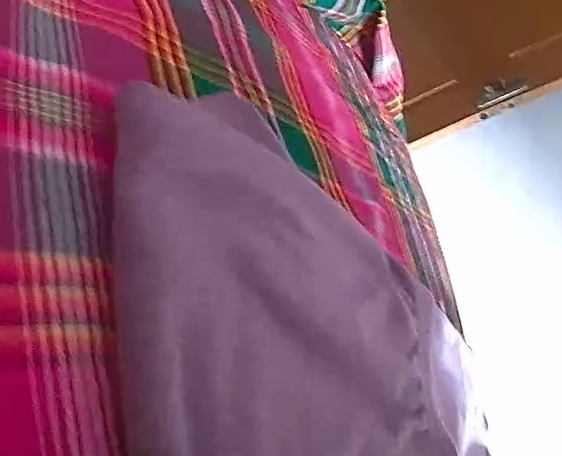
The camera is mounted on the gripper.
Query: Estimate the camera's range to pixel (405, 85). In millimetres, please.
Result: Maybe 1528 mm.
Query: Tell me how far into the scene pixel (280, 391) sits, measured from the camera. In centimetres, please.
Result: About 16.2 cm from the camera.
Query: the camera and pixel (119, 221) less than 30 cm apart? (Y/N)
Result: Y.
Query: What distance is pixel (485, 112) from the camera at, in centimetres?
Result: Pixel (485, 112) sits about 133.3 cm away.
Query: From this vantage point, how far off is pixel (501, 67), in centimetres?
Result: 133.4 cm.
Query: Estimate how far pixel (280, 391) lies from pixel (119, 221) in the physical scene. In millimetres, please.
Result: The distance is about 79 mm.
